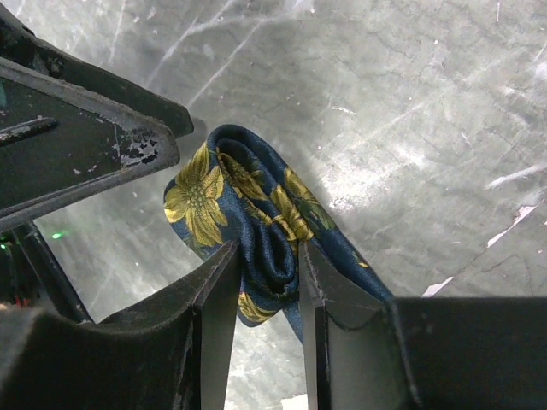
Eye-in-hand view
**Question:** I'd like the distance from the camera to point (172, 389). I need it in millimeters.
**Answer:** 63 mm

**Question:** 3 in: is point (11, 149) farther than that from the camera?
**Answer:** yes

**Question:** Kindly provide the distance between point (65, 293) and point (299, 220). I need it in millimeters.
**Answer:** 236 mm

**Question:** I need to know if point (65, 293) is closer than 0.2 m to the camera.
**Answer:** no

